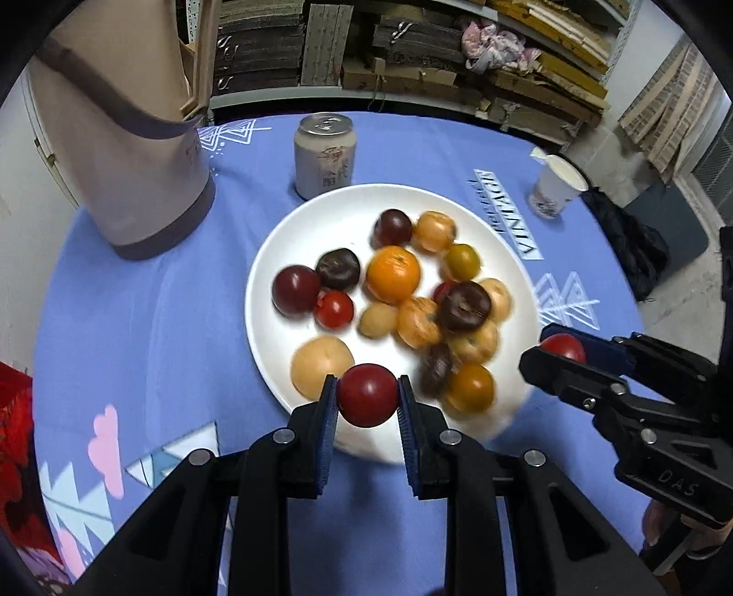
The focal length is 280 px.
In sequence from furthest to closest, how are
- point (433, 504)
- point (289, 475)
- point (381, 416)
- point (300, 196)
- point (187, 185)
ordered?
point (300, 196), point (187, 185), point (433, 504), point (381, 416), point (289, 475)

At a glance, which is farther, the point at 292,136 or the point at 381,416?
the point at 292,136

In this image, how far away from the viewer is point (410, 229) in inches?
9.71

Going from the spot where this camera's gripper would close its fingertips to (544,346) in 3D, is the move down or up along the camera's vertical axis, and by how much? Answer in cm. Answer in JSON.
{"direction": "up", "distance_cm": 1.8}

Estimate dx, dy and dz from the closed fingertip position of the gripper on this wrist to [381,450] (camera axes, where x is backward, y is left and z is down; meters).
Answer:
(-0.038, -0.009, 0.055)

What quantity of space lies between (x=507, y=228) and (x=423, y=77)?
1.002 metres

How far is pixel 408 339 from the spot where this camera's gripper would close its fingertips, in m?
0.087

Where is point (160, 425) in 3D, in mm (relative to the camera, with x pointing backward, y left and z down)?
(-175, 174, 95)

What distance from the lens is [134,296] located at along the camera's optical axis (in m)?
0.217

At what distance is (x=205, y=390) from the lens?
19.5 centimetres

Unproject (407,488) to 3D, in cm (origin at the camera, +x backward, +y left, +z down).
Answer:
(-18.6, -3.1, 13.6)

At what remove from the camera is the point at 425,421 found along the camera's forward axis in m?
0.089

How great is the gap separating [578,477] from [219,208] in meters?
0.499

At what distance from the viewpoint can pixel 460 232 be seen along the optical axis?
0.913 ft

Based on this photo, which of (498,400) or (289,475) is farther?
(498,400)

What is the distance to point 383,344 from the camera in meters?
0.227

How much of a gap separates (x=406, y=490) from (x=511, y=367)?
13.7 centimetres

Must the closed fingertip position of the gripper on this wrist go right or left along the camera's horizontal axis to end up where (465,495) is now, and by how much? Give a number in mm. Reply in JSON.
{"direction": "right", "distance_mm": 24}

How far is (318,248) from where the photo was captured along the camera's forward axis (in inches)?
10.07

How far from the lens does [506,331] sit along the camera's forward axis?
24.4 centimetres

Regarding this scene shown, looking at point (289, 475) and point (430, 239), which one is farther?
point (430, 239)

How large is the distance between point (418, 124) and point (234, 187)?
323mm

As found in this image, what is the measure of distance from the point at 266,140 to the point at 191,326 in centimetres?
28.0

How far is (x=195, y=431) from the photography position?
0.590 ft

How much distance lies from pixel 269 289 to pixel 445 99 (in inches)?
48.94

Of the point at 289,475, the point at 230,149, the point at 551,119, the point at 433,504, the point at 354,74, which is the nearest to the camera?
the point at 289,475

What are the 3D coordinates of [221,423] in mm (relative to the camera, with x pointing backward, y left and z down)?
(-187, 115, 87)
